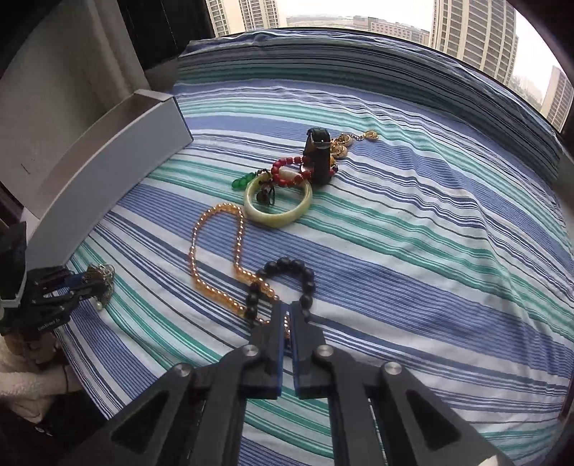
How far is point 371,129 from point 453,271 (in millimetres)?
253

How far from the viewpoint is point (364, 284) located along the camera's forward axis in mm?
196

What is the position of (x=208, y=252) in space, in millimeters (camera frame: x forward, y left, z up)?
(232, 82, -6)

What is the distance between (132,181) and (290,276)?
0.320 metres

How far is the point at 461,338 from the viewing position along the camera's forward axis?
0.499 feet

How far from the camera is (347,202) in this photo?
0.242m

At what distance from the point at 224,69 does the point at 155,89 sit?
1.399ft

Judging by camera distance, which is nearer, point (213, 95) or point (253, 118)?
point (253, 118)

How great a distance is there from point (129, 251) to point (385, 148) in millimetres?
394

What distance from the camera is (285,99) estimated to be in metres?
0.381

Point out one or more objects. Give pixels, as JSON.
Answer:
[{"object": "amber bead necklace", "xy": [215, 251]}, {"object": "pale green bangle", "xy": [278, 204]}, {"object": "black bead bracelet", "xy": [287, 276]}]

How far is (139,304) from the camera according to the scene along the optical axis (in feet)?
0.698

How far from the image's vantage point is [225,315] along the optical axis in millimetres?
197

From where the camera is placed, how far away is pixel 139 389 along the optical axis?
16.4 centimetres

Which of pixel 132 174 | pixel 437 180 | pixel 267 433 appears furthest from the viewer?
pixel 132 174

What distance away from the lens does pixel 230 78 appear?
496mm

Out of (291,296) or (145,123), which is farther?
(145,123)

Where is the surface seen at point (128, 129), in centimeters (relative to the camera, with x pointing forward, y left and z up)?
(24.2, 24.0, 18.2)
